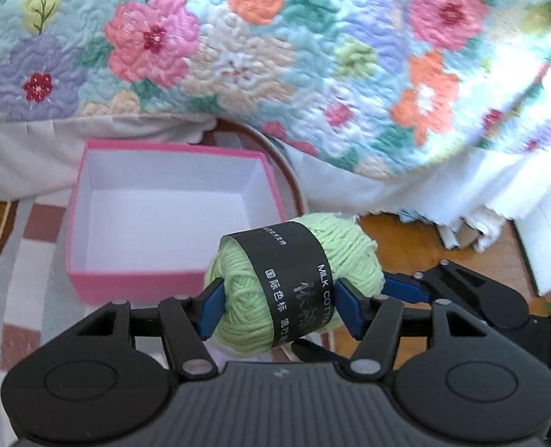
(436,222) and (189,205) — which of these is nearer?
(189,205)

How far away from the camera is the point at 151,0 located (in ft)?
0.880

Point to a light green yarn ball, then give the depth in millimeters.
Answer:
[300, 284], 128 millimeters

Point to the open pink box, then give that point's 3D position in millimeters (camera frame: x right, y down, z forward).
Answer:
(139, 284), at (-149, 67, 285)

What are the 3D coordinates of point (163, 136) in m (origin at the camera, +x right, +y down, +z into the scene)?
(-0.198, -0.155, 0.465)

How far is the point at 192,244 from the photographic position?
16.80 inches

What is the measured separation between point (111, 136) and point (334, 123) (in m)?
0.351

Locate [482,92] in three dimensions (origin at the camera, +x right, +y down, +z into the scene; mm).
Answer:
(375, -237, 380)

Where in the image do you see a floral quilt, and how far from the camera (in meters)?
(277,66), 0.325 meters

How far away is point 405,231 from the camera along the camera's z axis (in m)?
0.724

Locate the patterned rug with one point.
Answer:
(28, 257)

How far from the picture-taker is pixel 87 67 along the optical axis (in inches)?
11.71

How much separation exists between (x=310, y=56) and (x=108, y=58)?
0.286 m

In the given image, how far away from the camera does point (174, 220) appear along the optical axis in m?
0.435

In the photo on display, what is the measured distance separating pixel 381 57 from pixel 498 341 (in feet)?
1.162

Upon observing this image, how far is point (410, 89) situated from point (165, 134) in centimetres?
40.8

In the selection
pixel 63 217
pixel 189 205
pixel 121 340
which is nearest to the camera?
pixel 121 340

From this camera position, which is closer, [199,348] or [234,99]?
[199,348]

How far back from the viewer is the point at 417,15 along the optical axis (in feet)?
0.972

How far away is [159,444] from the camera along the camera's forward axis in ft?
0.122

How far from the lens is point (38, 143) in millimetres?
305
